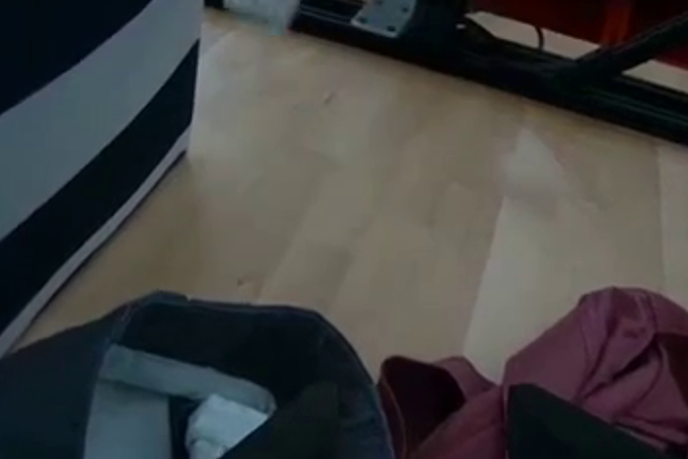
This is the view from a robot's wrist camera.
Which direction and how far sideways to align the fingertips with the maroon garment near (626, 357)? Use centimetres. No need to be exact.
right: 13 centimetres
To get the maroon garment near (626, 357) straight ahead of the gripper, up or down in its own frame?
down
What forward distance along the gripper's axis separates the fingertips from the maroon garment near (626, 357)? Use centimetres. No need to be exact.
about 21 centimetres
